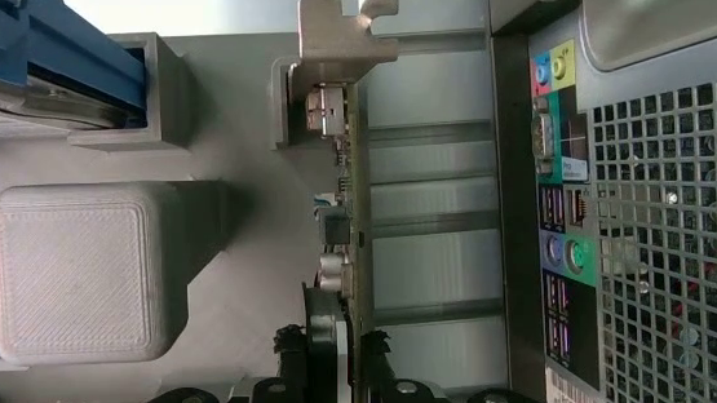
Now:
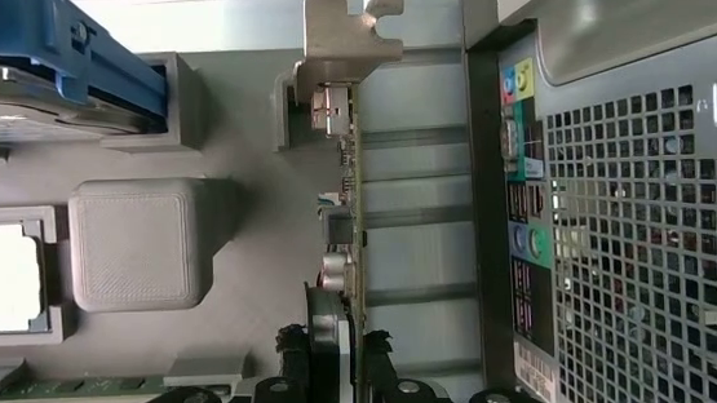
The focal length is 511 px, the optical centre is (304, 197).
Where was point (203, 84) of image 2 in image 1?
[190, 72]
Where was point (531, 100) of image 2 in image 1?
[572, 89]
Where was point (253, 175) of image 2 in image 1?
[248, 176]
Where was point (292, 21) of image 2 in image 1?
[292, 2]
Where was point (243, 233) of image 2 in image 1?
[237, 242]
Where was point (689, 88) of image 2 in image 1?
out of view
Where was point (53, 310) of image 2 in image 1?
hidden
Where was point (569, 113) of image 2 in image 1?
[622, 103]
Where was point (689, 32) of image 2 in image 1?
out of view
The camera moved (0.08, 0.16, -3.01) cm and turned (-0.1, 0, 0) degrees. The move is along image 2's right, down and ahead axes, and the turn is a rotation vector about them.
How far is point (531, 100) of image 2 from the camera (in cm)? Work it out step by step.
Match in image 1: (572, 89)
Lens distortion: small
Corrected for the turn = (572, 89) rotated by (0.1, 0, 0) degrees = (572, 88)
Disparity in x = 572 − 531 = 41 px
Pixels from centre = 572 − 304 = 268 px
Depth = (focal length × move right − pixels from centre × move ahead) ÷ disparity = (511 × 0.08 − 268 × (-3.01)) ÷ 41 = (40.88 − (-806.68)) ÷ 41 = 847.56 ÷ 41 = 20.7 cm
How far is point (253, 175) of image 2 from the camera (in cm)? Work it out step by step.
Match in image 1: (248, 176)
Lens distortion: small
Corrected for the turn = (248, 176) rotated by (0.1, 0, 0) degrees = (248, 175)
Disparity in x = 248 − 253 = -5 px, too small to triangulate
Estimated depth ≈ 24.9 cm
